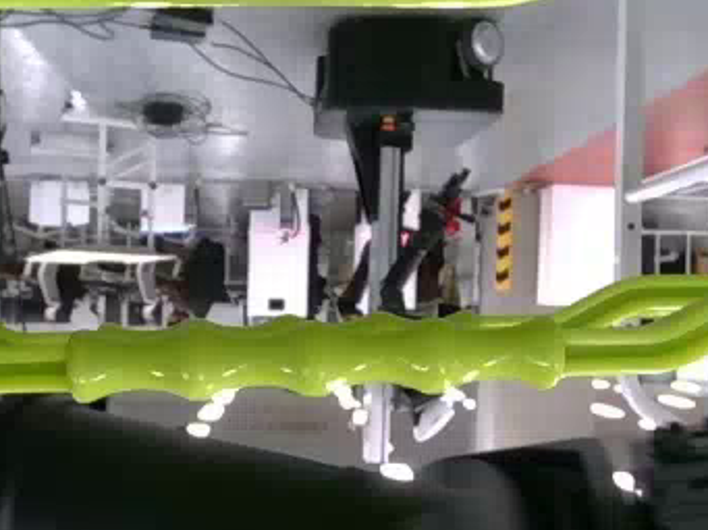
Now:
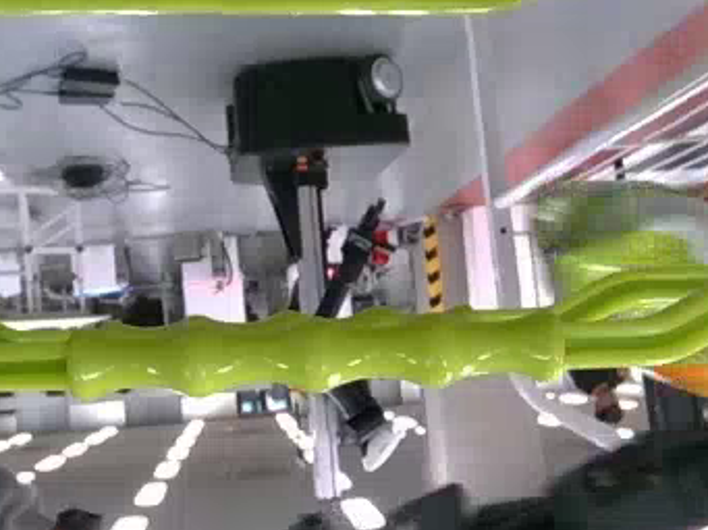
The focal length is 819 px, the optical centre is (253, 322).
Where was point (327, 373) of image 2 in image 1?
moved
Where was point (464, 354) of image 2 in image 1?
moved
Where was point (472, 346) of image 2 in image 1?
moved
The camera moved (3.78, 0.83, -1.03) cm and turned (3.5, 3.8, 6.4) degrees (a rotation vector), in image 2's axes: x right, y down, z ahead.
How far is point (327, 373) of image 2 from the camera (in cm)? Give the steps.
Same point in image 1: it moved, so can't triangulate
Depth by eye: about 16.3 cm
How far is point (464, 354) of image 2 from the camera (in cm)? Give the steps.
Same point in image 1: it moved, so can't triangulate
Depth by eye: about 16.4 cm
